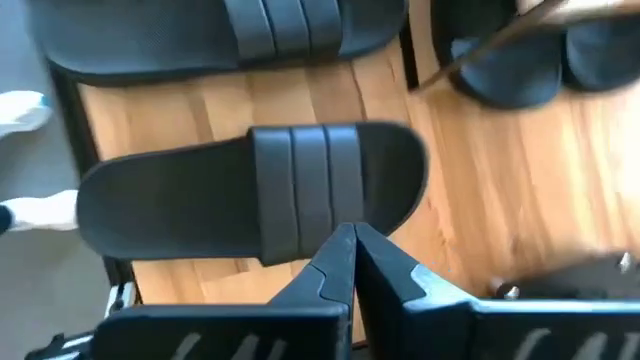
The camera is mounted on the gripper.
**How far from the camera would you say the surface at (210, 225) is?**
Looks like 0.252 m.

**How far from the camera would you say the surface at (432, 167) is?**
Looks like 0.291 m.

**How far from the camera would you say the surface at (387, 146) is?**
Looks like 0.261 m.

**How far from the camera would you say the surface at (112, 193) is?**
Looks like 0.242 m.

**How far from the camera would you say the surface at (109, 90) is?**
Looks like 0.269 m.

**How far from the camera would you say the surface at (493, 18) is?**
Looks like 0.262 m.

